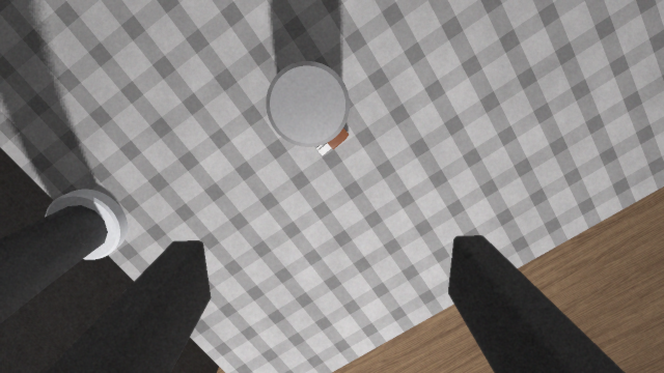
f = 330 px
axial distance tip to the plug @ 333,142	29.4 centimetres.
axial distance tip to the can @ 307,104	19.9 centimetres.
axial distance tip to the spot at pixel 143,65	30.6 centimetres.
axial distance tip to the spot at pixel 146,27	30.6 centimetres.
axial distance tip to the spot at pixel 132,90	30.5 centimetres.
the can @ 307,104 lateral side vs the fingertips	Left.
